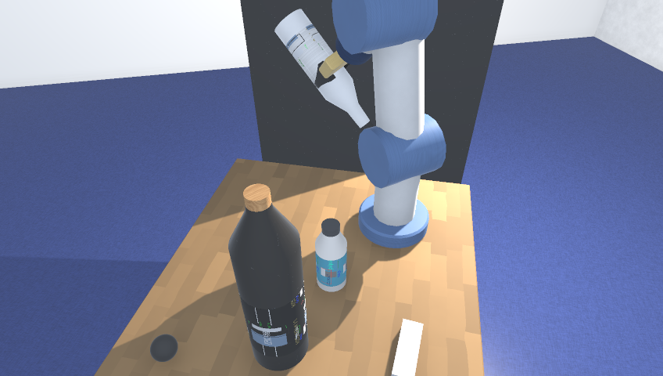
From where the picture was taken, the bottle at (x=270, y=281) is about 49.9 cm away.
The camera sees point (x=65, y=244) at a depth of 172.3 cm.
Depth-wise, of point (x=342, y=126) and the ball at (x=163, y=348), the nearer is the ball at (x=163, y=348).
The range from the camera to point (x=559, y=213) is 183.9 cm.
